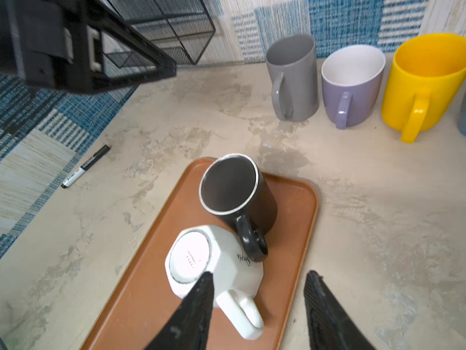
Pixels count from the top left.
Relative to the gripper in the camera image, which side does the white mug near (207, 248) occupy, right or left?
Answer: left
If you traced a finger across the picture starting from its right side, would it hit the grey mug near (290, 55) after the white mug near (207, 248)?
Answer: no
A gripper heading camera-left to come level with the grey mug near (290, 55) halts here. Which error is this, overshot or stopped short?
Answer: overshot
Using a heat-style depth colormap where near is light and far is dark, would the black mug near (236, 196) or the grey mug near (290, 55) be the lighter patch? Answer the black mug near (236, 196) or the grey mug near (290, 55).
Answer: the black mug
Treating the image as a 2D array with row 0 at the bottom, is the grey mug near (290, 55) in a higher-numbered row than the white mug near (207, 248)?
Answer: yes
